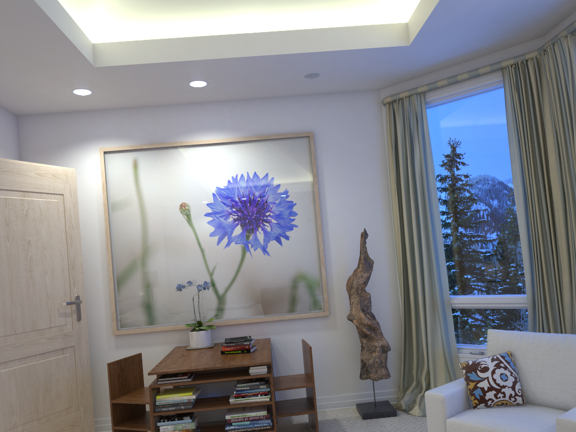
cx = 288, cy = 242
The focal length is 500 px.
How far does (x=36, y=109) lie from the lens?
3784 mm

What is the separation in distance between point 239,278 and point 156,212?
0.84m

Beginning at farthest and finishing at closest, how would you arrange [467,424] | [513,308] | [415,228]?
[415,228]
[513,308]
[467,424]

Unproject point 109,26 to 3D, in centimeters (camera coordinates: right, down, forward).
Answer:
(-113, -137, 315)

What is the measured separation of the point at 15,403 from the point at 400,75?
11.4 feet

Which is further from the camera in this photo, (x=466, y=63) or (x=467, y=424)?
(x=466, y=63)

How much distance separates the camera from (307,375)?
3514 millimetres

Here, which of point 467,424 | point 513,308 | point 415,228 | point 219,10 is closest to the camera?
point 467,424

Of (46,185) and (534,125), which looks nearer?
(534,125)

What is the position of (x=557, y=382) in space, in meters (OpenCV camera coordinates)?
(1.34, 0.69, 2.47)

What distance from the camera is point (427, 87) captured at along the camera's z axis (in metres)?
3.67

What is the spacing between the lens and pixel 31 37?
8.72ft

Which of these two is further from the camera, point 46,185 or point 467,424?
point 46,185

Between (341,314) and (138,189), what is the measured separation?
6.16 ft

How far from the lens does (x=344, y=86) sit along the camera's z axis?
3.87 m

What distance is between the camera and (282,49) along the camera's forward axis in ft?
10.3

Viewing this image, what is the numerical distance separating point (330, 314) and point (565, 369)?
181 cm

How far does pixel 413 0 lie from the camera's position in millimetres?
3152

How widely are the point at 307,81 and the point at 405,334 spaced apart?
81.7 inches

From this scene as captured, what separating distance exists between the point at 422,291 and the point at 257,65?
79.3 inches

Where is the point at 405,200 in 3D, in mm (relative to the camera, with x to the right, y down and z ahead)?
(898, -323, 3814)

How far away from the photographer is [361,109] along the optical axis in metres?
4.01

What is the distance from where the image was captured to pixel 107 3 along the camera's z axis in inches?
119
